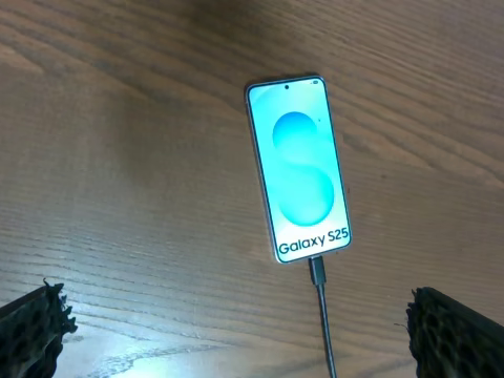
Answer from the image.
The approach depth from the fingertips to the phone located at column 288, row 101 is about 0.207 m.
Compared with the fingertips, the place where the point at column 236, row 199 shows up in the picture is higher.
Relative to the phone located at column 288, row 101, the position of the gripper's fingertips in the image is lower.
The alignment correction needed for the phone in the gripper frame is 0.047 m to the right and 0.015 m up.
